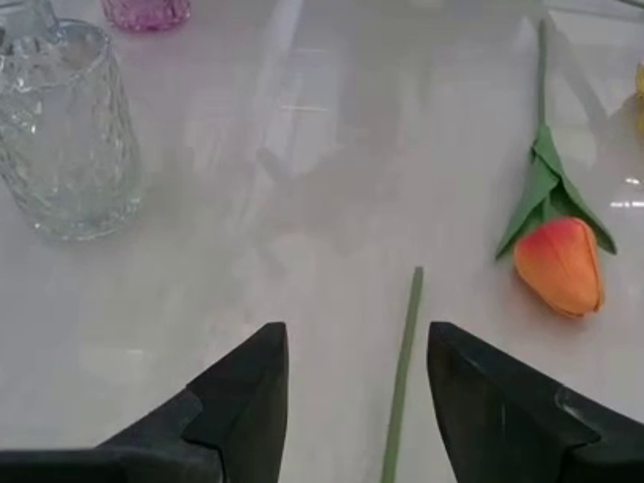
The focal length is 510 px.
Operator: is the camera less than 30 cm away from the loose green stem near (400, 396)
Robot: Yes
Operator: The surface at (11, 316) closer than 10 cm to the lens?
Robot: No
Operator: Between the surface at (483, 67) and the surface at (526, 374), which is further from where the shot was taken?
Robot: The surface at (483, 67)
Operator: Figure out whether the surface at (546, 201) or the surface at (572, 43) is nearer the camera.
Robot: The surface at (546, 201)
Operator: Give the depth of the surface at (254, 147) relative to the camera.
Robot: 30.8 cm
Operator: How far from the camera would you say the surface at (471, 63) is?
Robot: 39.4 cm
